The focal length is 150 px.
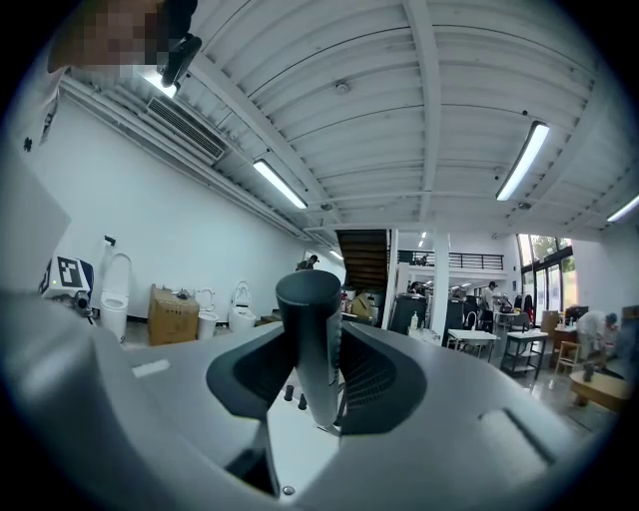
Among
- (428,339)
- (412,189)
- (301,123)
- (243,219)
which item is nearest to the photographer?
(301,123)

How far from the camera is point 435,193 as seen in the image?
67.11 inches

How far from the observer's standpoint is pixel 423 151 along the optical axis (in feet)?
4.524

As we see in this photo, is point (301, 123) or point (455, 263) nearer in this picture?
point (301, 123)

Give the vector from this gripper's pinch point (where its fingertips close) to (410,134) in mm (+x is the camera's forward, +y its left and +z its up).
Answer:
(1132, -1005, 1315)

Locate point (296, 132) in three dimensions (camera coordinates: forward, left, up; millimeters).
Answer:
(1528, 268, 1423)

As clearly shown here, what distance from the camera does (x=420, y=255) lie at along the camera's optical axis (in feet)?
25.185

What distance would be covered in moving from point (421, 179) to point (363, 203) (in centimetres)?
113.0

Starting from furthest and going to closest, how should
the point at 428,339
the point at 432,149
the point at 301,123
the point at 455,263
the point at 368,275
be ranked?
the point at 455,263, the point at 368,275, the point at 428,339, the point at 301,123, the point at 432,149

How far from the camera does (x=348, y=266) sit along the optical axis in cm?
463.5

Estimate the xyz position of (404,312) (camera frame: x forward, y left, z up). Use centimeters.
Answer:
(246.2, -159.9, -115.0)

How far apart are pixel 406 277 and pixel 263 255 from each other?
145.38 inches

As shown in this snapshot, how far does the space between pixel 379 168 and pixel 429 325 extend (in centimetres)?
264.5

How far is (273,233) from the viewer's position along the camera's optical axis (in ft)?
12.589

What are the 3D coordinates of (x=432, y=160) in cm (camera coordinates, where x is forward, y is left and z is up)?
(130.3, -128.2, 101.8)

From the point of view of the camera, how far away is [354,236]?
12.678 ft

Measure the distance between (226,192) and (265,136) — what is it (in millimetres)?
1610

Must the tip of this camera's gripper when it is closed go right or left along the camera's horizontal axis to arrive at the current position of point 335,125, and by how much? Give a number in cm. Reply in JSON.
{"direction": "right", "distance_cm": 19.8}

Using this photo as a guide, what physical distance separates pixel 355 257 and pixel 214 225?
3604mm

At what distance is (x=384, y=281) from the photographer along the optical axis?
426.7 centimetres

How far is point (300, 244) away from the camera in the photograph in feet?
15.985

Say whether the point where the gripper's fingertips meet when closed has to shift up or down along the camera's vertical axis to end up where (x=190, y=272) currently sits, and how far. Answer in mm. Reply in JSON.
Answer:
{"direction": "down", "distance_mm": 327}

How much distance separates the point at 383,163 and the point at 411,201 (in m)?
1.029

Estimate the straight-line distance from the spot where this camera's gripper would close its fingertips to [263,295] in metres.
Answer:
3.905

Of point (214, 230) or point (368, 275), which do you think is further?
point (368, 275)

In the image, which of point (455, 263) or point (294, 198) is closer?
point (294, 198)

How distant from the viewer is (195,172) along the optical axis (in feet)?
6.489
